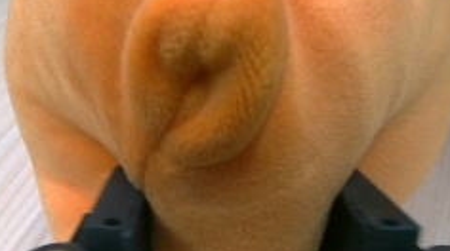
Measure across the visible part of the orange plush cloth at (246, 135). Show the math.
Actual size: about 10.1 cm
Endpoints: (23, 135), (445, 135)
Apparent size = 445 - 23 = 422 px
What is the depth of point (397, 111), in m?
0.08
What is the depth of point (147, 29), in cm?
6.2
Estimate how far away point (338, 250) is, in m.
0.08
